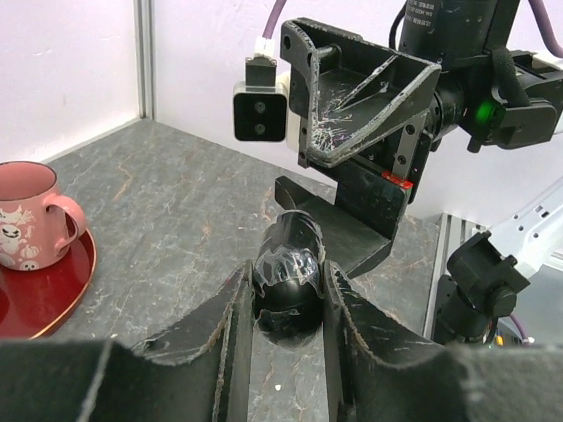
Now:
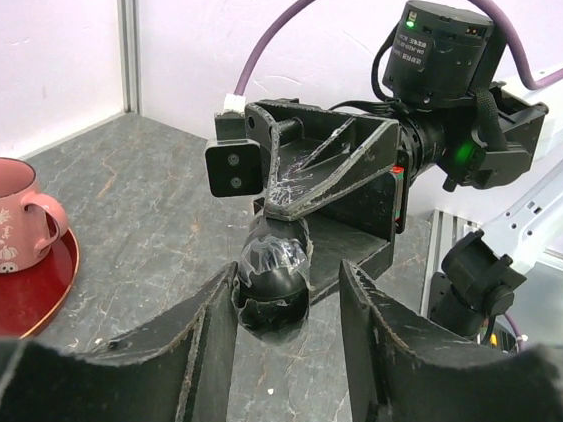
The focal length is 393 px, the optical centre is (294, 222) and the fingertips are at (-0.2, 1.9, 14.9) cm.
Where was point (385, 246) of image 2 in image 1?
[386, 244]
